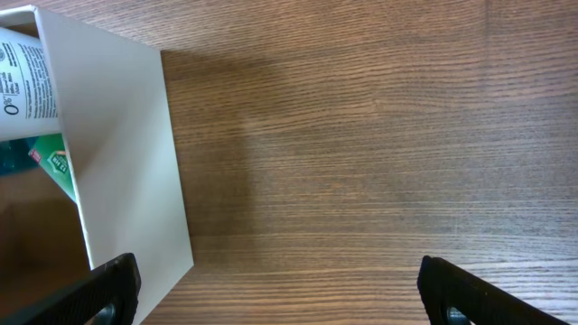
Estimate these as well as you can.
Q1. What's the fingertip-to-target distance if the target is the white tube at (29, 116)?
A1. 14.9 centimetres in a straight line.

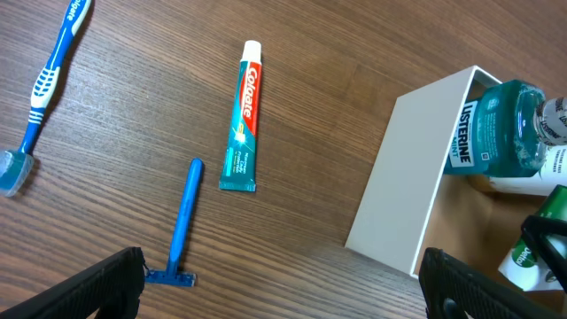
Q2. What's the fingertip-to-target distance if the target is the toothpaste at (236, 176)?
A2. 18.1 centimetres in a straight line.

